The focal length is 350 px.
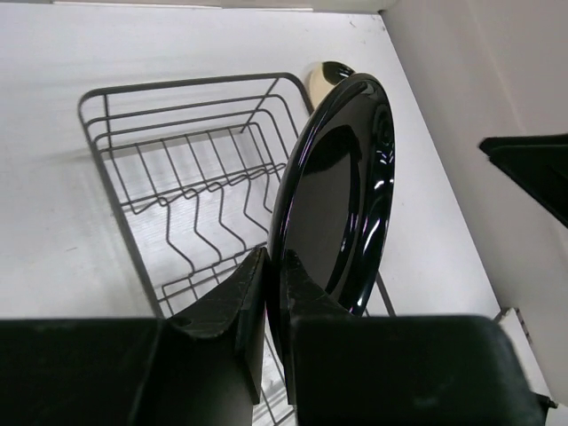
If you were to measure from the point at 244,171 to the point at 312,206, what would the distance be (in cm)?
31.5

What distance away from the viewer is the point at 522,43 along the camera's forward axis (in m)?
0.617

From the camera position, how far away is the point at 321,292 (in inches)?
3.68

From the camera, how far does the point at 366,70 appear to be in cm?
67.9

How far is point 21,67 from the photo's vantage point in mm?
361

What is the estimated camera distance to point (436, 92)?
2.479ft

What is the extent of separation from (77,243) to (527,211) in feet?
2.570

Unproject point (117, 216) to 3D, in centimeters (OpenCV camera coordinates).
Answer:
(-18.6, -0.1, 38.0)

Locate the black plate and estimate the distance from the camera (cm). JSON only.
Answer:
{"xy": [342, 195], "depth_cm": 20.2}

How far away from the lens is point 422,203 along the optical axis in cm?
68.3

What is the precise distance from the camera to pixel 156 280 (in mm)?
389

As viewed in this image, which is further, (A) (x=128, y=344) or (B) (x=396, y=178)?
(B) (x=396, y=178)

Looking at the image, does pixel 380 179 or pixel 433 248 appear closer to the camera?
pixel 380 179

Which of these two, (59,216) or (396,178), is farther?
(396,178)

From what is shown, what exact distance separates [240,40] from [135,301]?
1.316 feet

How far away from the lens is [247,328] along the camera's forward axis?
7.4cm

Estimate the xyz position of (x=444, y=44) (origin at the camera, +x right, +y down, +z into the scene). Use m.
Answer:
(0.328, -0.360, 0.715)

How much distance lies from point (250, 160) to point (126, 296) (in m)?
0.238

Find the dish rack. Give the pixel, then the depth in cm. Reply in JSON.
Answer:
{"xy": [177, 177], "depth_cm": 42.6}
